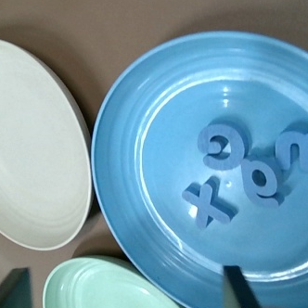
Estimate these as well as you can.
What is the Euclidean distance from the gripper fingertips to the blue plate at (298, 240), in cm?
12.1

